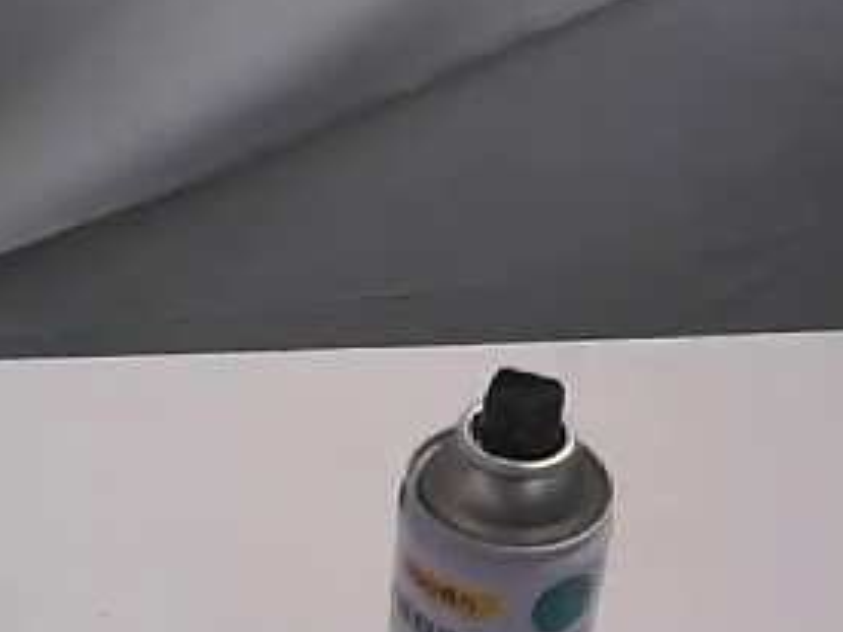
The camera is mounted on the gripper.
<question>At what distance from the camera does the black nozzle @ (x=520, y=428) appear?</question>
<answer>38.5 centimetres</answer>
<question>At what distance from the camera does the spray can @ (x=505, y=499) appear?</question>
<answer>38.9 centimetres</answer>
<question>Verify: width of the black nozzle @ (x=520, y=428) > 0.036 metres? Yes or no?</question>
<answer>no</answer>
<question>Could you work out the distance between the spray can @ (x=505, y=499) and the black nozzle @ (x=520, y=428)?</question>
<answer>1.9 centimetres</answer>
